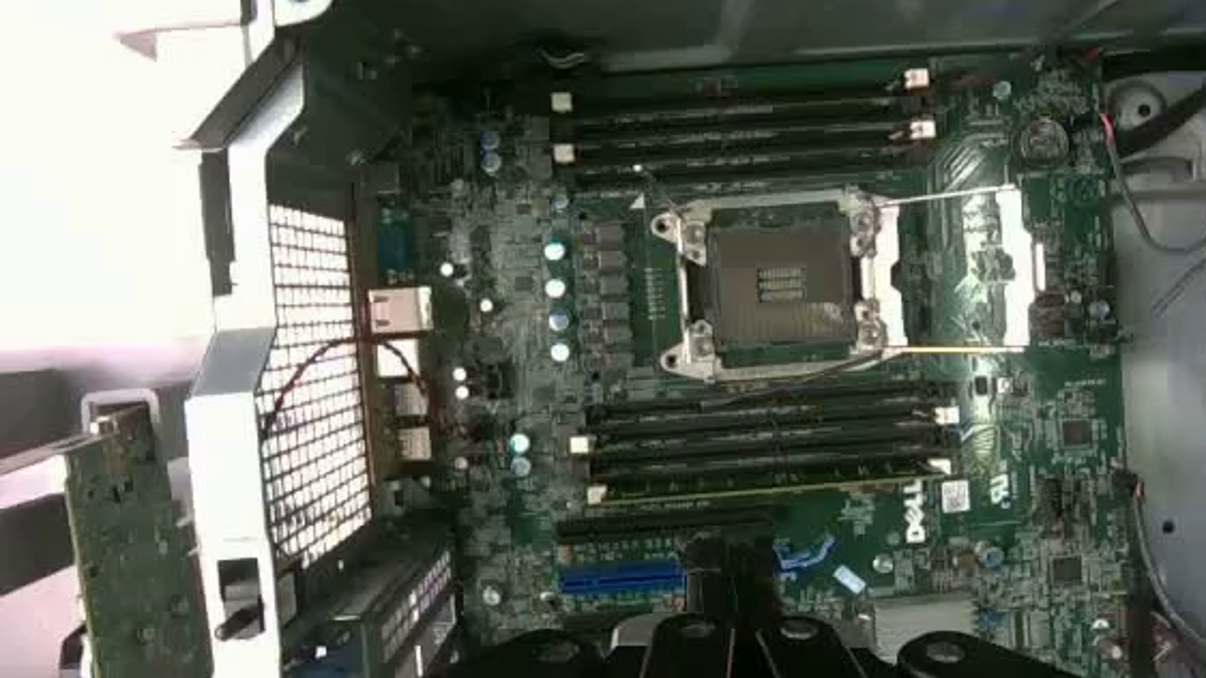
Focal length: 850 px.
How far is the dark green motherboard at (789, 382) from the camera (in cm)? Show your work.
Actual span ≈ 28.9 cm
Edges: (430, 399), (1116, 367)
Span in the image = sqrt((1116 - 430)^2 + (399 - 367)^2) = 687 px
Distance = focal length * actual span / span in the image = 850 * 28.9 / 687 = 35.8 cm
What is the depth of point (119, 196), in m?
0.367
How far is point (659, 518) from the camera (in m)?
0.353
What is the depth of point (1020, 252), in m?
0.306
